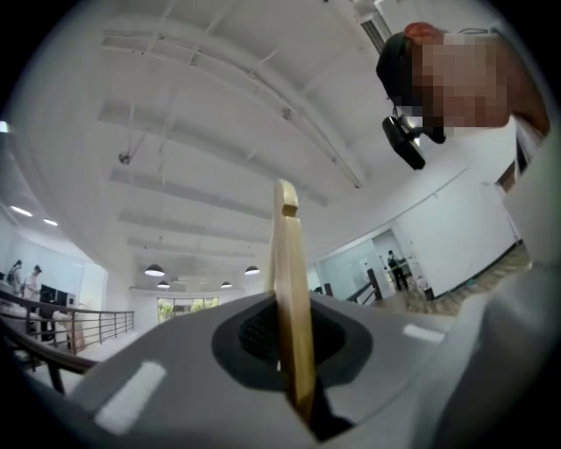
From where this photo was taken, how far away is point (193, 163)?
Roughly 215.6 cm from the viewpoint.

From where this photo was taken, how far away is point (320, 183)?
Roughly 337.8 cm from the viewpoint.

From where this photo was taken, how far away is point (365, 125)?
Roughly 198.7 cm from the viewpoint.

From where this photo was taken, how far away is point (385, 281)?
Roughly 383.7 cm from the viewpoint.

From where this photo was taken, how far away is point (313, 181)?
Roughly 326.4 cm from the viewpoint.

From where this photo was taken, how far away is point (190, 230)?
Roughly 363.6 cm from the viewpoint.

